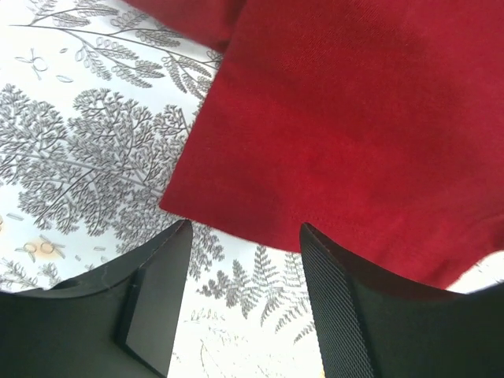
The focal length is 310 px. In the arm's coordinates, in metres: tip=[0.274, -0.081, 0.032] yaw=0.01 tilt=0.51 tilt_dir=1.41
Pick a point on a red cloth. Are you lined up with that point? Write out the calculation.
Red cloth: at (350, 120)
Where the gripper would land: (240, 213)
Error right in the picture ~ 0.052 m
Error up in the picture ~ 0.050 m
Picture right, in the arm's axes = (cos(yaw), sin(yaw)) = (cos(0.01), sin(0.01)) = (1.000, 0.010)
Picture up, in the arm's axes = (-sin(yaw), cos(yaw)) = (-0.010, 1.000)
Move = error right * picture right + error up * picture up = 0.052 * (1.000, 0.010) + 0.050 * (-0.010, 1.000) = (0.051, 0.051) m
Target = tip + move = (0.274, -0.081) + (0.051, 0.051) = (0.325, -0.030) m
Length of the move = sqrt(0.051**2 + 0.051**2) = 0.072 m
Lined up (within 0.02 m)? 0.072 >= 0.02, so no
